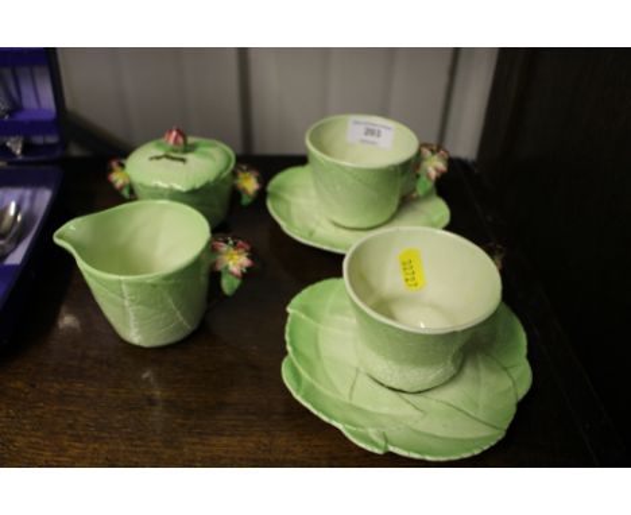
> Please check if the green leaf saucer at (398, 411)'s width goes beyond 0.3 m.
no
> What's the biggest dimension of the bowl lid in m?
0.073
> How wide should I open the fingers to get around the green teacup with flower handle at (368, 167) in m?
0.080
> How wide is the green cream jug, for grasping purposes in m?
0.091
